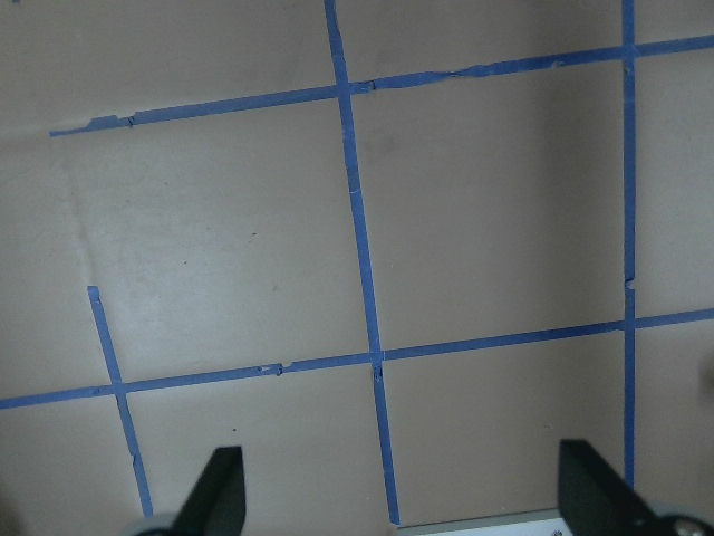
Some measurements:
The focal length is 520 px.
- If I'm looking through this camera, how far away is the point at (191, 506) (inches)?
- Seen from the camera, the point at (191, 506) lies at a depth of 4.5 inches.
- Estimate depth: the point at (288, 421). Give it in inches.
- From where the picture was taken, the point at (288, 421) is about 19.8 inches away.
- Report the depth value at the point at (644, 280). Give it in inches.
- The distance from the camera to the point at (644, 280) comes out to 18.7 inches.
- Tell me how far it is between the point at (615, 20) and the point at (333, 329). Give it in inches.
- Measured in 3D, the distance from the point at (615, 20) to the point at (333, 329) is 14.0 inches.
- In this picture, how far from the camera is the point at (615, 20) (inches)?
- Seen from the camera, the point at (615, 20) lies at a depth of 16.6 inches.
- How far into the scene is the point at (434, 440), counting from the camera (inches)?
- The distance from the camera to the point at (434, 440) is 20.2 inches.
